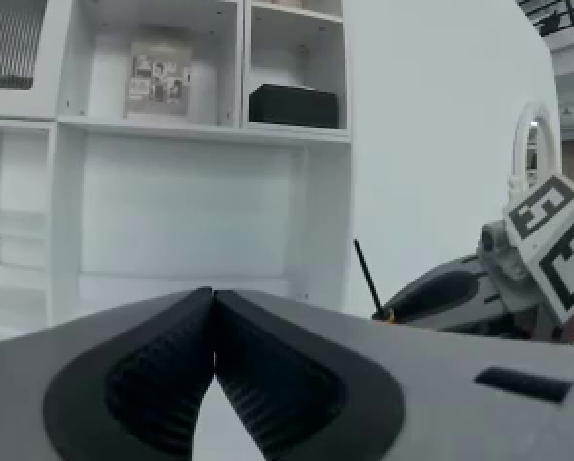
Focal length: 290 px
depth reading for pixel [359, 63]:
37.4 in
pixel [38, 18] or pixel [251, 275] farther away:
Pixel [251, 275]
straight-line distance pixel [251, 275] to pixel [38, 18]:
35.7 in
Distance (pixel [359, 63], pixel [310, 44]):
9.8 in
farther of pixel [310, 44] and pixel [480, 142]:
Pixel [480, 142]
farther from lens, pixel [169, 232] or pixel [424, 22]:
Pixel [424, 22]
